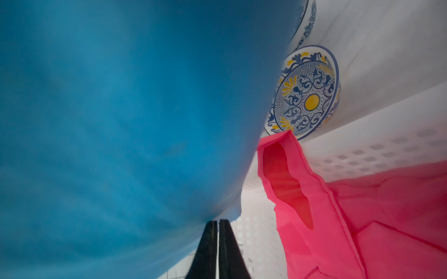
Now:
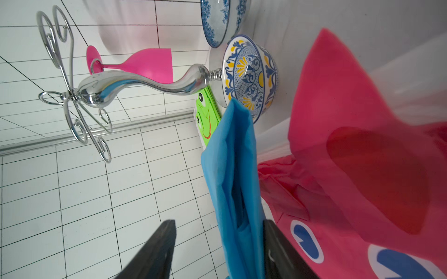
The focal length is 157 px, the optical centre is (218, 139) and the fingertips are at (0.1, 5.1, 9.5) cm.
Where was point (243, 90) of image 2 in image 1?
[282, 111]
